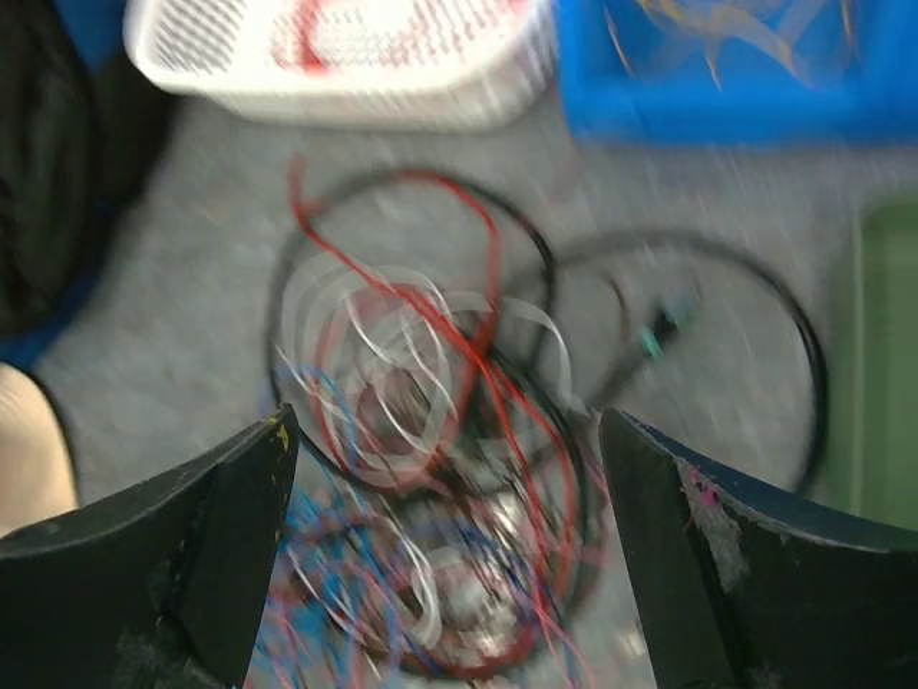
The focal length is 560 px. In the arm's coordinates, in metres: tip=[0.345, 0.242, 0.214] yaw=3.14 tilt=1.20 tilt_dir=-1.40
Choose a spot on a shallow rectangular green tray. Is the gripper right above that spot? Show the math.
Shallow rectangular green tray: pixel (871, 470)
Spot straight below the gripper: (584, 471)
Error right in the picture ≈ 0.135 m
Error up in the picture ≈ -0.005 m
Picture right, in the arm's axes = (cos(yaw), sin(yaw)) = (cos(3.14), sin(3.14)) = (-1.000, 0.002)
Picture up, in the arm's axes = (-sin(yaw), cos(yaw)) = (-0.002, -1.000)
Move = error right × picture right + error up × picture up = 0.135 × (-1.000, 0.002) + (-0.005) × (-0.002, -1.000) = (-0.135, 0.005) m
Target = tip + move = (0.345, 0.242) + (-0.135, 0.005) = (0.210, 0.247) m
Distance to move = √((-0.135)² + 0.005²) = 0.135 m
Lined up (within 0.02 m)? 0.135 ≥ 0.02, so no
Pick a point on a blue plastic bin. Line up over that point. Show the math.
Blue plastic bin: pixel (858, 96)
Spot straight below the gripper: (584, 471)
Error right in the picture ≈ 0.148 m
Error up in the picture ≈ 0.158 m
Picture right, in the arm's axes = (cos(yaw), sin(yaw)) = (cos(3.14), sin(3.14)) = (-1.000, 0.002)
Picture up, in the arm's axes = (-sin(yaw), cos(yaw)) = (-0.002, -1.000)
Move = error right × picture right + error up × picture up = 0.148 × (-1.000, 0.002) + 0.158 × (-0.002, -1.000) = (-0.148, -0.158) m
Target = tip + move = (0.345, 0.242) + (-0.148, -0.158) = (0.197, 0.084) m
Distance to move = √((-0.148)² + (-0.158)²) = 0.216 m
Lined up before the move (within 0.02 m)? 0.216 ≥ 0.02, so no
